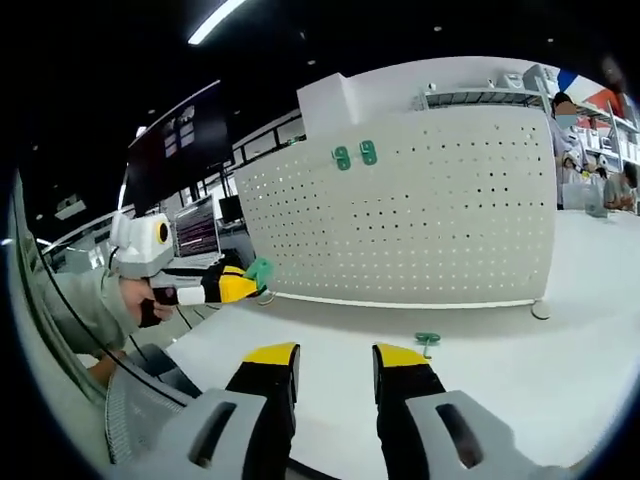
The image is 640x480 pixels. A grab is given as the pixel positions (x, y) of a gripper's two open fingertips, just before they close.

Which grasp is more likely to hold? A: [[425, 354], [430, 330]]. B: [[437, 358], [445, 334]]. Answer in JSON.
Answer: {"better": "A", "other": "slips"}

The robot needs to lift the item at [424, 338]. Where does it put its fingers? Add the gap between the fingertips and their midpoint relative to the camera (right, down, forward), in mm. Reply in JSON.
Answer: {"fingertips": [[422, 353], [432, 330]], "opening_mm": 58, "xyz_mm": [162, 162, 306]}

